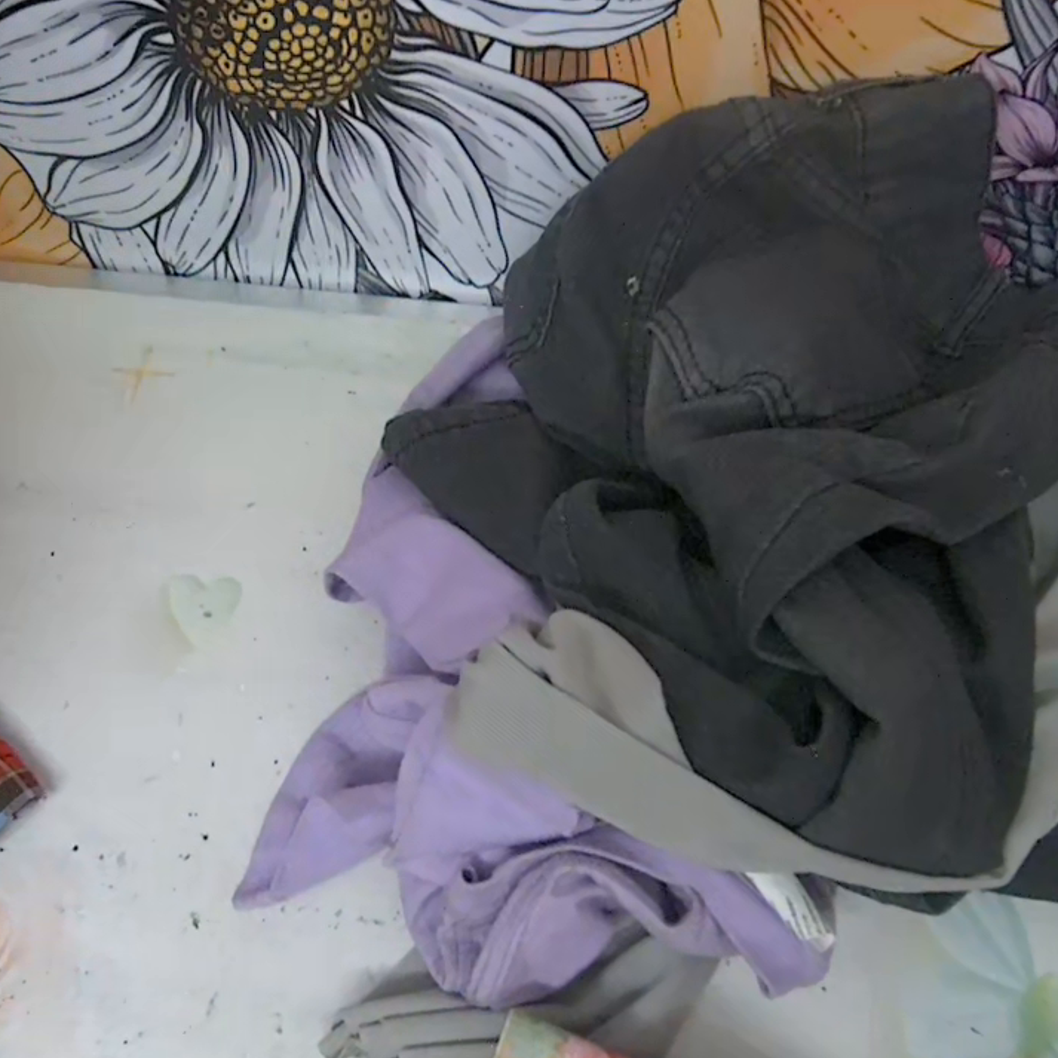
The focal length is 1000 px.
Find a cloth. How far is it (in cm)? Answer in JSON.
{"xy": [782, 444], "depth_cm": 31.3}
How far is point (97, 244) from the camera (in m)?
0.557
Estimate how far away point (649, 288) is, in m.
0.422
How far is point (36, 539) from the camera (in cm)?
46.5
